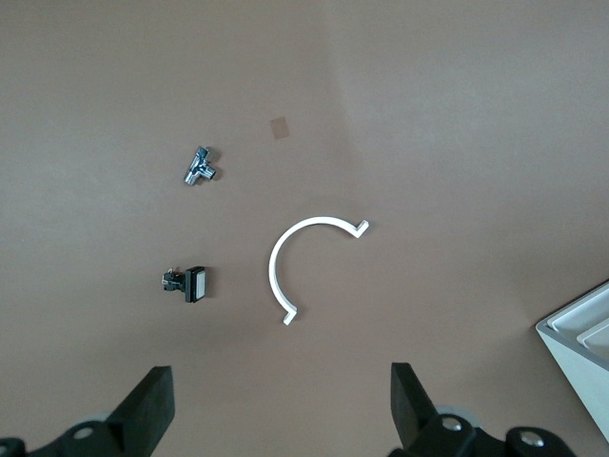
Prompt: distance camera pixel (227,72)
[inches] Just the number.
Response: 21.3

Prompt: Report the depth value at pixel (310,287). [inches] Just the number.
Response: 22.7

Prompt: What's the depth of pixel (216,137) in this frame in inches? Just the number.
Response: 21.8

